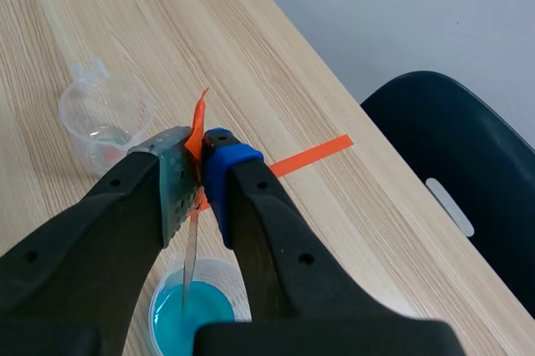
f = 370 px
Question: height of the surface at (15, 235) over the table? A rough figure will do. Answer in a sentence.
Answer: It's 0 cm up.

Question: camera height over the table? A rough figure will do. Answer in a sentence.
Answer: It's 41 cm up.

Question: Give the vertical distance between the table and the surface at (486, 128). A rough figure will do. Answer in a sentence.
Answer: It's 7 cm up.

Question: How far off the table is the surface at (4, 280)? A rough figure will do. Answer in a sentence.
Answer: It's 34 cm up.

